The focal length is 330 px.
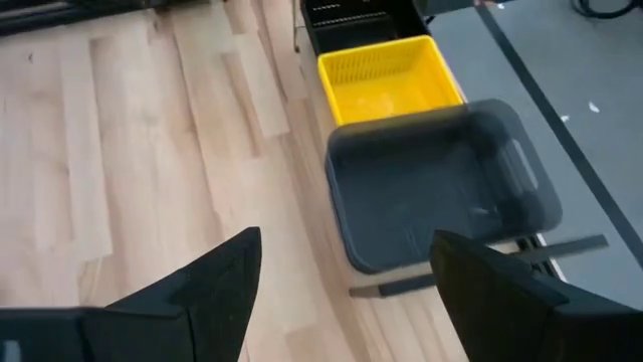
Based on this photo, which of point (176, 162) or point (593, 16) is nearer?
point (176, 162)

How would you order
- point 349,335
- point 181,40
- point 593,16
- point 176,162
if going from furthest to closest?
1. point 593,16
2. point 181,40
3. point 176,162
4. point 349,335

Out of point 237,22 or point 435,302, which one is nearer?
point 435,302

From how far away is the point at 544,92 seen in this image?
5.178ft

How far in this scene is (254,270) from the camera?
9.7 centimetres

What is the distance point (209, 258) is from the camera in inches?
3.20

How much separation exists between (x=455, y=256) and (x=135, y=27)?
646 millimetres

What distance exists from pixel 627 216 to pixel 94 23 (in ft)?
6.412

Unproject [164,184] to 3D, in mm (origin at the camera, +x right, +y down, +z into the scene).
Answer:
(-220, 3, 461)

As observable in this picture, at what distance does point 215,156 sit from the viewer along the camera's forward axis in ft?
1.577

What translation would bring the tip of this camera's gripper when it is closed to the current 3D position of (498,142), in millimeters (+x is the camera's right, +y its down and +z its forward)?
(187, -63, 246)

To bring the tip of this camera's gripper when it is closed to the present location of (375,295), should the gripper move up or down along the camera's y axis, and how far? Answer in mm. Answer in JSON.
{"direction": "down", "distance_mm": 130}

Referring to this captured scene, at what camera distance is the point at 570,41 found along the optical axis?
5.573ft

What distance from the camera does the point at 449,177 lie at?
403mm

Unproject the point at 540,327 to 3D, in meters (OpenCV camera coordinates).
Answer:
(0.042, 0.027, 0.061)

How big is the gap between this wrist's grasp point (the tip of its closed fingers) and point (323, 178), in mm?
374

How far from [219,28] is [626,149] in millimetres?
1858

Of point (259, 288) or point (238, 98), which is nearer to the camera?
point (259, 288)

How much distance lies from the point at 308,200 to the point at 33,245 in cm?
36.6

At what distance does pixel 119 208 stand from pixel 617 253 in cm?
166.0

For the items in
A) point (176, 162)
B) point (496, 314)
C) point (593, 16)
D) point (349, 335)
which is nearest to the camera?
point (496, 314)

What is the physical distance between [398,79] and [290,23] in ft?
0.762

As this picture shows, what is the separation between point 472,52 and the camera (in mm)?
1633

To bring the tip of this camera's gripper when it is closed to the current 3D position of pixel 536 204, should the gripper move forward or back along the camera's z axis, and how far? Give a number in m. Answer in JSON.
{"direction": "forward", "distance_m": 0.205}

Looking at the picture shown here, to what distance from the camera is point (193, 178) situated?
467mm

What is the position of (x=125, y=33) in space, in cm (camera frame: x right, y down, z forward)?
(-32.8, -25.2, 54.6)

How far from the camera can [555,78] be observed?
5.289 feet
